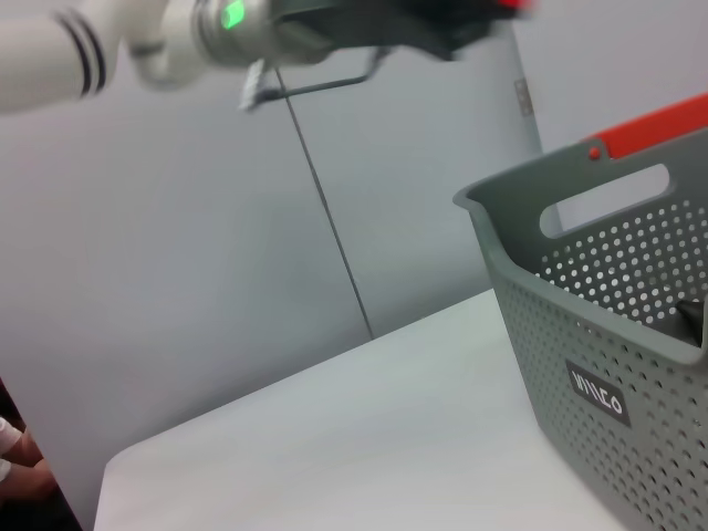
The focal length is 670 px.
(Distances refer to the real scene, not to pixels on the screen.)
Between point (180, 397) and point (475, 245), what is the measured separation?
1.300ft

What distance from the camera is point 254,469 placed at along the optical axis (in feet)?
1.98

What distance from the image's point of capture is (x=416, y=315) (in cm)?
83.7

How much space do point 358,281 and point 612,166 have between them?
37.1cm

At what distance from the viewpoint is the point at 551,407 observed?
44.1cm

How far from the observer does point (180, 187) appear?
737mm

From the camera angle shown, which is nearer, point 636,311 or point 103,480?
point 636,311

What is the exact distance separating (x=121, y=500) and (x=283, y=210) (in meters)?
0.34

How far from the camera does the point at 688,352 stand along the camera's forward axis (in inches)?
10.08

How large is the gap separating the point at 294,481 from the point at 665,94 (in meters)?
0.46

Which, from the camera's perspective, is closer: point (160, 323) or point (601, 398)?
point (601, 398)

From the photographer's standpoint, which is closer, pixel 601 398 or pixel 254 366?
pixel 601 398

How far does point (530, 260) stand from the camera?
20.04 inches

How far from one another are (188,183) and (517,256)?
39.5 centimetres

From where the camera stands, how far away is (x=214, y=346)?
0.78 meters

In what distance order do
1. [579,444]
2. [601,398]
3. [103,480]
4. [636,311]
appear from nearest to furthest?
[601,398] < [579,444] < [636,311] < [103,480]

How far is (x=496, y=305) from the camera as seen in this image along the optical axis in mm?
766

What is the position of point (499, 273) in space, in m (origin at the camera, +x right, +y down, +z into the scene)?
(0.085, 0.003, 0.411)

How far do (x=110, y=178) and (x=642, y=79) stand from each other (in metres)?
0.53

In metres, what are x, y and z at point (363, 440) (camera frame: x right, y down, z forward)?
(0.002, 0.150, 0.586)

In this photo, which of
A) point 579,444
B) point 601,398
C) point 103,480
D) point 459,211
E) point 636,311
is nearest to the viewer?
point 601,398

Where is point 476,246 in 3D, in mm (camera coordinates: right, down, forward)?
(144, -28, 834)

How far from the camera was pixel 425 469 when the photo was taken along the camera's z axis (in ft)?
1.70
